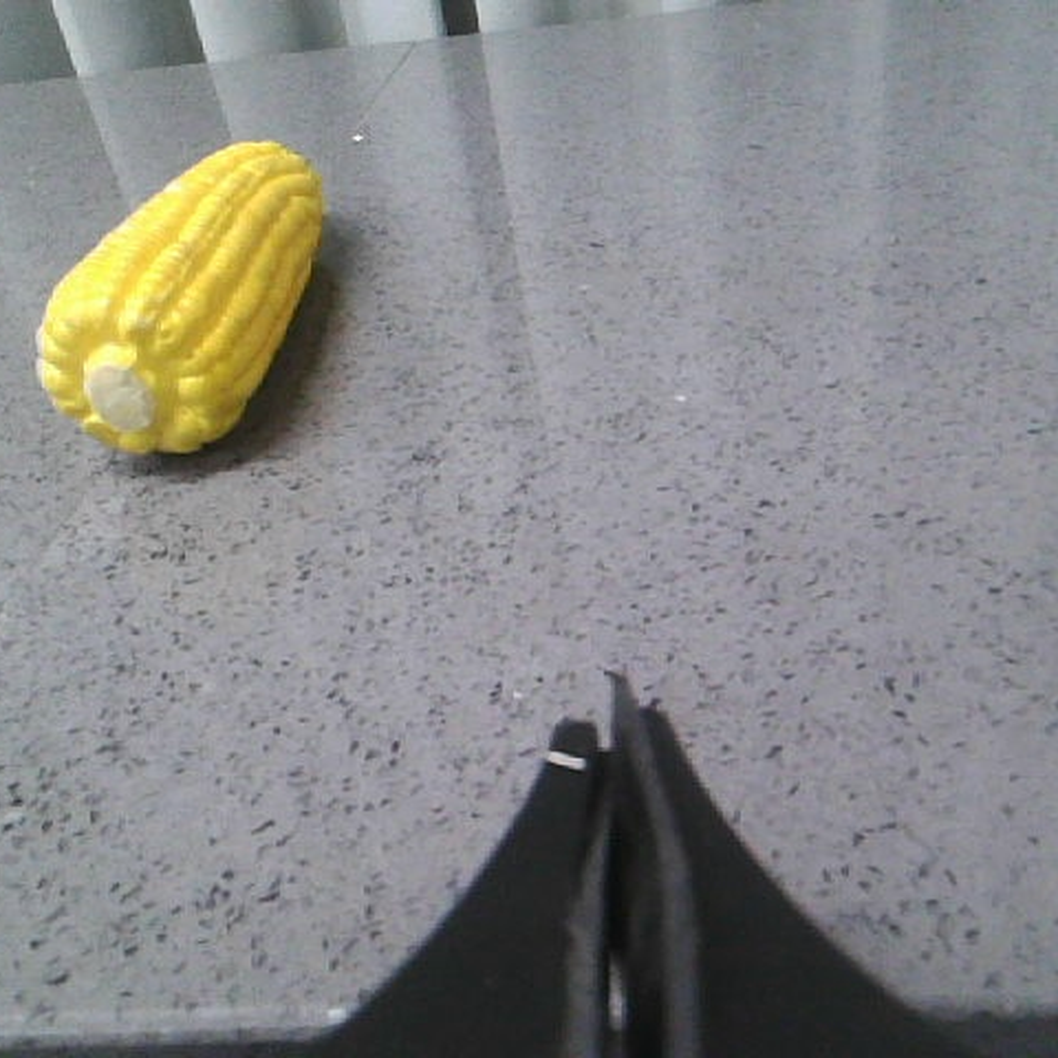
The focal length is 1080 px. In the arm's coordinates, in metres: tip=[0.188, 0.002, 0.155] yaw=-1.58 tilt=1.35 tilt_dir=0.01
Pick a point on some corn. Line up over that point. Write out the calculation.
Corn: at (159, 331)
Going straight down, the gripper lands at: (674, 1047)
Error right in the image ≈ -0.105 m
Error up in the image ≈ 0.154 m
Image right, in the arm's axes = (cos(yaw), sin(yaw)) = (cos(-1.58), sin(-1.58)) = (-0.009, -1.000)
Image up, in the arm's axes = (-sin(yaw), cos(yaw)) = (1.000, -0.009)
Move = error right × image right + error up × image up = -0.105 × (-0.009, -1.000) + 0.154 × (1.000, -0.009) = (0.155, 0.104) m
Target = tip + move = (0.188, 0.002) + (0.155, 0.104) = (0.343, 0.106) m
Length of the move = √(0.155² + 0.104²) = 0.187 m
Lined up before the move (within 0.02 m)? 0.187 ≥ 0.02, so no
